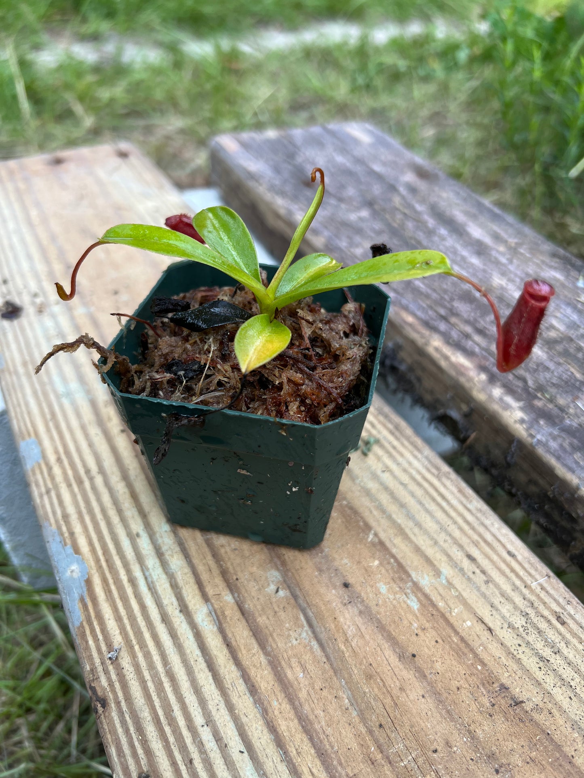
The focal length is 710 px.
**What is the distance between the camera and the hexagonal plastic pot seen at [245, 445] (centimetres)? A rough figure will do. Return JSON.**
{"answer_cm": 21}

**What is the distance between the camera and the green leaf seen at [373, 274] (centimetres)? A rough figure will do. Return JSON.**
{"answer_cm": 20}

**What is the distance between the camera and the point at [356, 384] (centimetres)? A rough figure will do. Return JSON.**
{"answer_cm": 23}

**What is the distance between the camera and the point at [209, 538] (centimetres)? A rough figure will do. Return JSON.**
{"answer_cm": 25}

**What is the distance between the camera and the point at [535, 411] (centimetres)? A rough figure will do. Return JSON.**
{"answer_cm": 28}

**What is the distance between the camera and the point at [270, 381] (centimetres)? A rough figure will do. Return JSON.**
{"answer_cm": 22}

